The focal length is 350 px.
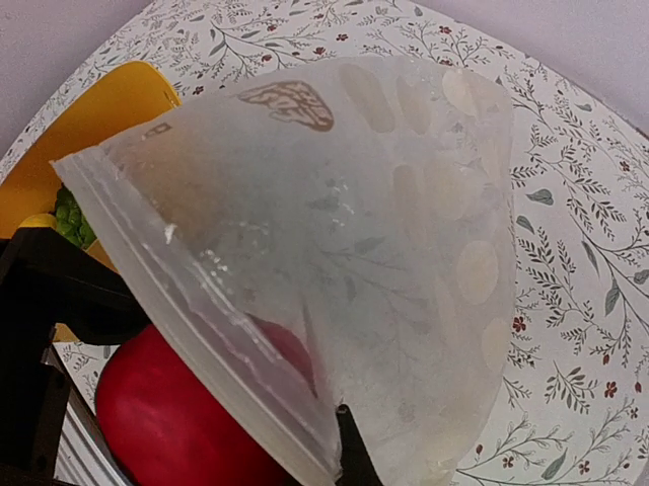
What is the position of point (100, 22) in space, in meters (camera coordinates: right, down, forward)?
(-0.504, -0.490, 0.552)

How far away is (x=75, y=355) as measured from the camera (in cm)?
32.6

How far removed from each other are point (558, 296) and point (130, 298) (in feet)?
1.09

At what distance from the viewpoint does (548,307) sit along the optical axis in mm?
271

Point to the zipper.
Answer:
(194,315)

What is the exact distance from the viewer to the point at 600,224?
0.28 metres

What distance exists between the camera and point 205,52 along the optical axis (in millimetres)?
458

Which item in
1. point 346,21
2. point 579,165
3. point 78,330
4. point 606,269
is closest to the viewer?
point 78,330

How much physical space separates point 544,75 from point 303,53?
324mm

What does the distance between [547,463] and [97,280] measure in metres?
0.36

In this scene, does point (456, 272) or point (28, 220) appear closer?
point (456, 272)

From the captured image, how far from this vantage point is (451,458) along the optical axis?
9.25 inches

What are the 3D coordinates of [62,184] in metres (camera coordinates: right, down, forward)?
(-0.340, -0.073, 0.353)

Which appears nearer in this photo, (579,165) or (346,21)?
(579,165)

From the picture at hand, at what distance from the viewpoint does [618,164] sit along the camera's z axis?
0.30 m

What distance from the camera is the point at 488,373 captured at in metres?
0.26

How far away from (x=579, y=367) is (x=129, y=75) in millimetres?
555

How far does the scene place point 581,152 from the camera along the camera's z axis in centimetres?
31.3

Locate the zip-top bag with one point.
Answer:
(355, 254)
